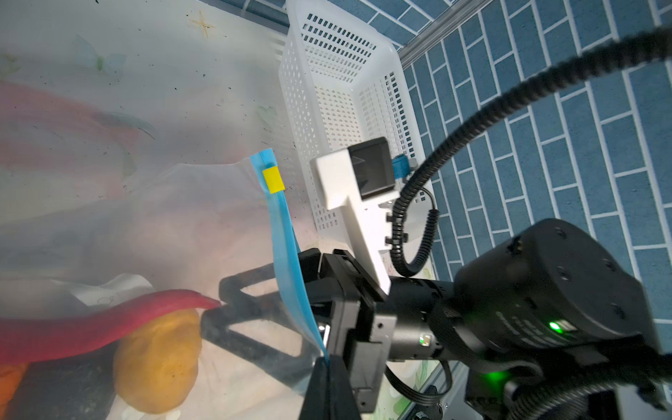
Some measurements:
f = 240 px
camera proximity point 521,294 vs point 570,195: Point 521,294.
point 544,164 z-depth: 52.1 centimetres.
point 328,387 depth from viewpoint: 6.6 centimetres.
viewer distance to point 529,56: 52.2 centimetres.
point 213,48 depth estimate: 35.3 centimetres.
point 595,106 camera range: 46.6 centimetres.
